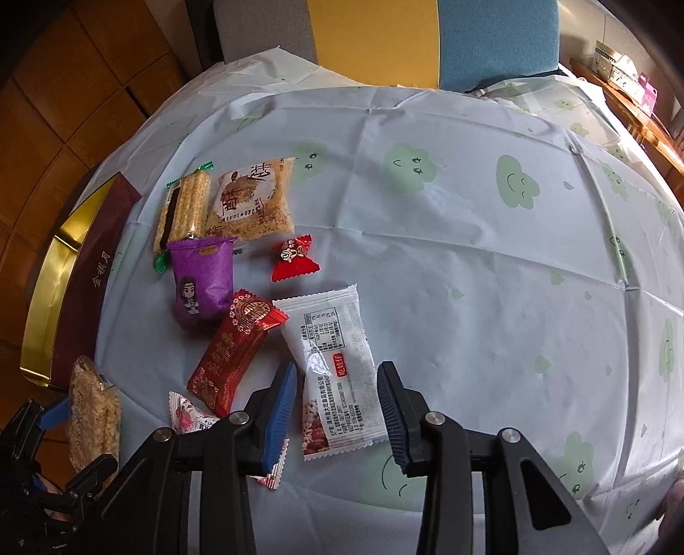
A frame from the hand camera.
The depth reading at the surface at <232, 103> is 0.284 m.
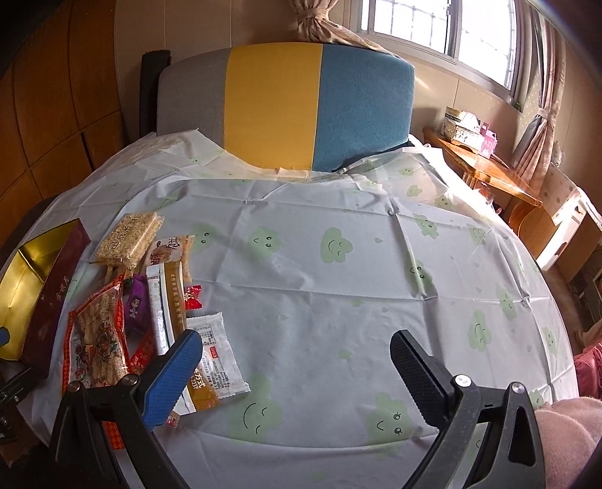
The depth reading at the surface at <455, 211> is 0.437 m.
